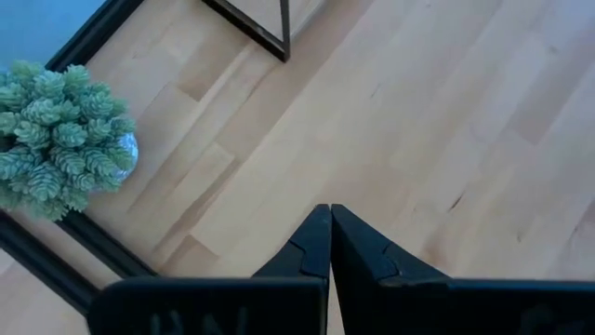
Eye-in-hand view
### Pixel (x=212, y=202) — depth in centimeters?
36.6 centimeters

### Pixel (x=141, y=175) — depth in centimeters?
36.7 centimeters

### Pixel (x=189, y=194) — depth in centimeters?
36.6 centimeters

